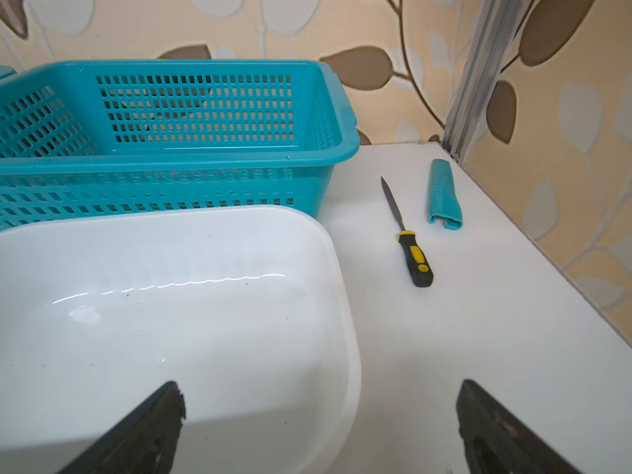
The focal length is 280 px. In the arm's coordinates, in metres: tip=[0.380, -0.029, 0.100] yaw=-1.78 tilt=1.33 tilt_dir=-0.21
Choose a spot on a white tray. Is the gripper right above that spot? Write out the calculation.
White tray: pixel (67, 313)
Going straight down, the gripper lands at: (315, 468)
Offset right in the picture ≈ -0.190 m
Offset up in the picture ≈ 0.086 m
Picture right, in the arm's axes = (cos(yaw), sin(yaw)) = (cos(-1.78), sin(-1.78)) = (-0.208, -0.978)
Picture up, in the arm's axes = (-sin(yaw), cos(yaw)) = (0.978, -0.208)
Move = offset right × picture right + offset up × picture up = -0.190 × (-0.208, -0.978) + 0.086 × (0.978, -0.208) = (0.124, 0.168) m
New position = tip + move = (0.380, -0.029) + (0.124, 0.168) = (0.504, 0.139) m
Length of the move = √(0.124² + 0.168²) = 0.209 m
Lined up (within 0.02 m)? 0.209 ≥ 0.02, so no
